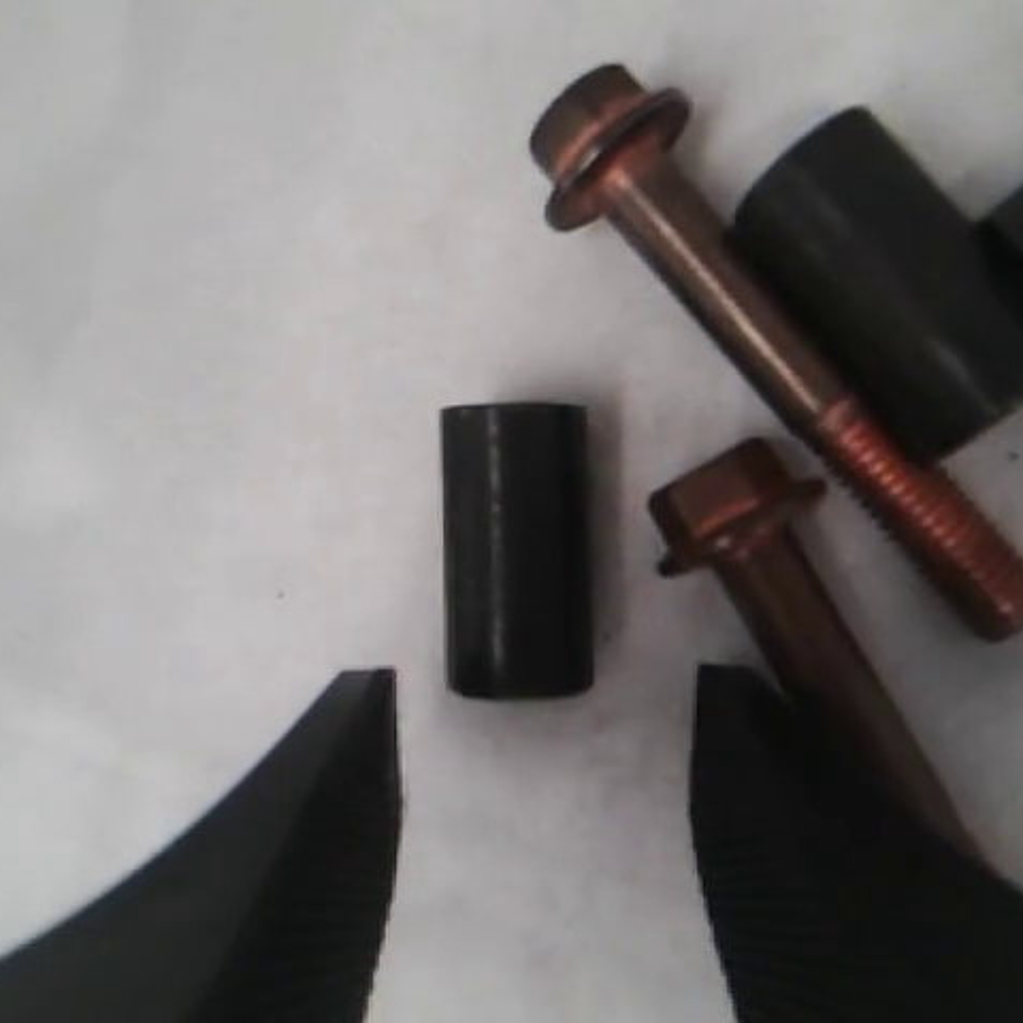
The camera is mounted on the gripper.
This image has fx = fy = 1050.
Along its longest axis, the black sleeve located at (x=518, y=550) measures 33 millimetres.
From the image, the width of the black sleeve located at (x=518, y=550) is estimated at 17 millimetres.
The range from the camera to the black sleeve located at (x=518, y=550) is 116 millimetres.
